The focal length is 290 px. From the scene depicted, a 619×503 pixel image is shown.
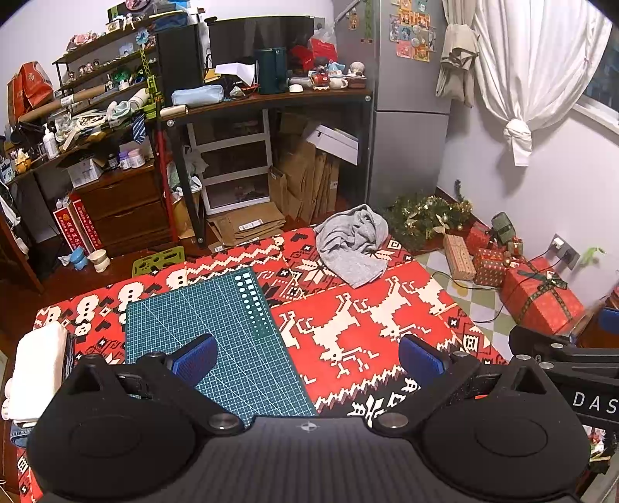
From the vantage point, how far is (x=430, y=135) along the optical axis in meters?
1.436

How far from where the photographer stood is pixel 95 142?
1120mm

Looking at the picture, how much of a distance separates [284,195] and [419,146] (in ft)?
2.778

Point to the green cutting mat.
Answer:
(217, 329)

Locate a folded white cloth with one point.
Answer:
(37, 372)

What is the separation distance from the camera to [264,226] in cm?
157.5

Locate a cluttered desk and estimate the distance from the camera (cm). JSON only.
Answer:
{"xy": [271, 101], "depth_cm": 113.1}

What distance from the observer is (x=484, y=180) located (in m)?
1.373

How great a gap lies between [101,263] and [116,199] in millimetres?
405

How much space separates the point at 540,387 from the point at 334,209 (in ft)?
5.605

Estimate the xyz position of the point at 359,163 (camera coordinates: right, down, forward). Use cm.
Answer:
(28.0, -59.1, 151.8)

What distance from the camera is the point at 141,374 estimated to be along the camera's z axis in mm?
76

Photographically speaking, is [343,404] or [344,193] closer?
[343,404]

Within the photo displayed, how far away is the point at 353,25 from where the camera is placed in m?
1.138

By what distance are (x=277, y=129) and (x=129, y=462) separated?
1.730 metres

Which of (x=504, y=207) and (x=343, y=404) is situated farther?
(x=504, y=207)

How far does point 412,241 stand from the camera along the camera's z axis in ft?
4.815

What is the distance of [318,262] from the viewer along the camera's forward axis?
639 millimetres

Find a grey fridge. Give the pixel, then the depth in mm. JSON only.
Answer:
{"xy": [406, 97], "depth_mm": 1238}

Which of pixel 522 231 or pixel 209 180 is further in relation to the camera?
pixel 209 180

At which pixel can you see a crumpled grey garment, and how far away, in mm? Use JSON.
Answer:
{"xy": [354, 244], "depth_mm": 633}

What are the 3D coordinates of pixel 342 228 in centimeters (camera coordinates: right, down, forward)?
(7.3, -9.2, 63.3)

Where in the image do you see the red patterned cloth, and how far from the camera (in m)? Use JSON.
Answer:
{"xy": [371, 321], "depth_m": 0.513}
